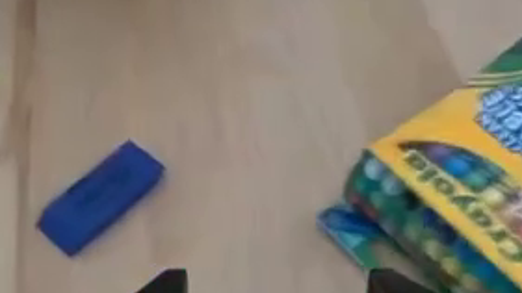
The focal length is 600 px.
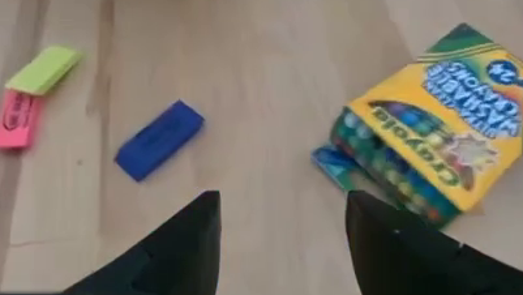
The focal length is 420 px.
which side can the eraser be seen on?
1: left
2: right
1: left
